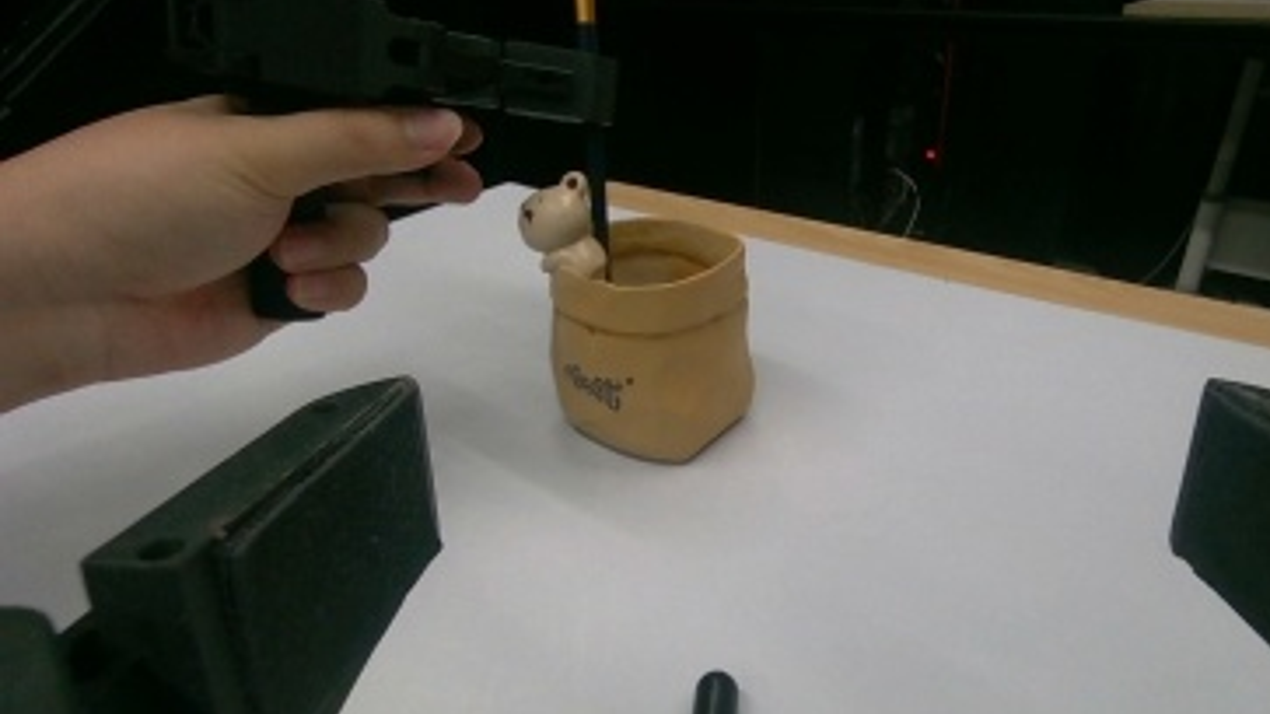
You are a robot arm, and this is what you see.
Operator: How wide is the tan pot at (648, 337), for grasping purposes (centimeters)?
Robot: ~7.5cm
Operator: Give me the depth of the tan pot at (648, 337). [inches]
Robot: ~10.7in
